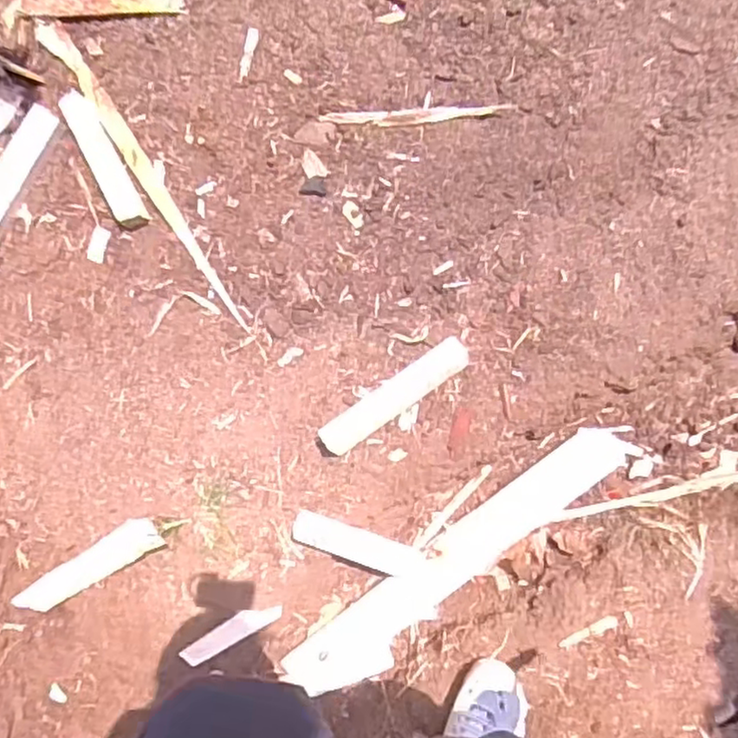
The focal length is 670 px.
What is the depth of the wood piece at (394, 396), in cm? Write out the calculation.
Edge pixels: (323, 447), (465, 346)
Actual size ≈ 30.2 cm
Apparent size = √((465 - 323)² + (447 - 346)²) = 174 px
Depth = focal length × actual size / apparent size = 670 × 30.2 / 174 = 116.3 cm
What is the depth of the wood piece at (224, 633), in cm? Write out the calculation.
Edge pixels: (184, 661), (280, 606)
Actual size ≈ 20.4 cm
Apparent size = √((280 - 184)² + (661 - 606)²) = 111 px
Depth = focal length × actual size / apparent size = 670 × 20.4 / 111 = 123.1 cm
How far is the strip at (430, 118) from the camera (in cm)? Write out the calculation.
Edge pixels: (318, 119), (517, 108)
Actual size ≈ 36.9 cm
Apparent size = √((517 - 318)² + (119 - 108)²) = 199 px
Depth = focal length × actual size / apparent size = 670 × 36.9 / 199 = 124.2 cm
